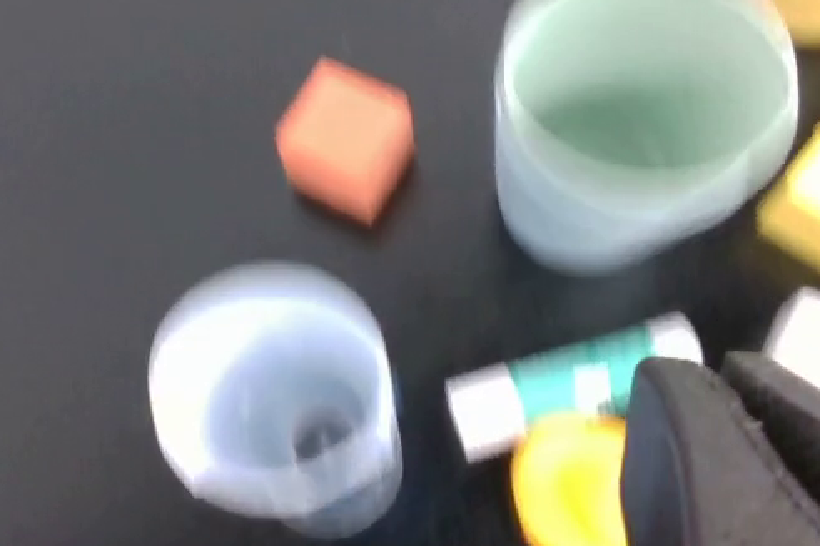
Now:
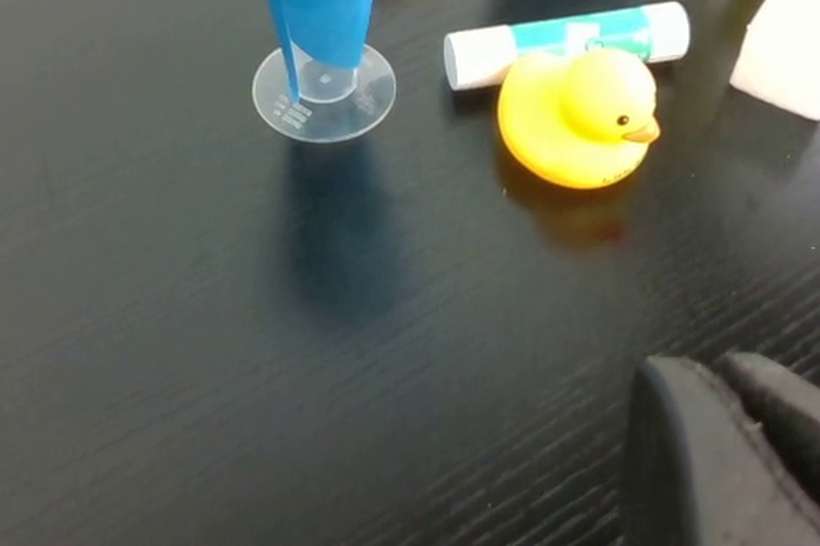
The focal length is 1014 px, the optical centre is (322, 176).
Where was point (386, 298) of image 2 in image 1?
out of view
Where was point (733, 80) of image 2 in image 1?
hidden
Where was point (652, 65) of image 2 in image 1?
hidden
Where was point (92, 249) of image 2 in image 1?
out of view
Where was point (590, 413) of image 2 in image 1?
out of view
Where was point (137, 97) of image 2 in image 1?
[134, 486]
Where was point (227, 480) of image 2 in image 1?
out of view
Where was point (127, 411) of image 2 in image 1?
out of view
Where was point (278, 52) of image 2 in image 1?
hidden
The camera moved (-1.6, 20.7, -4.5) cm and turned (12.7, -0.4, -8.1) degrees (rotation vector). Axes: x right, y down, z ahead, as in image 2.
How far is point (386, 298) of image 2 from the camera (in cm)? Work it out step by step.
Match in image 1: out of view, so can't triangulate
Estimated depth ≈ 31.5 cm
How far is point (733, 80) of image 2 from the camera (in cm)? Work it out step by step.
Match in image 1: hidden, so can't triangulate
Estimated depth ≈ 37.0 cm
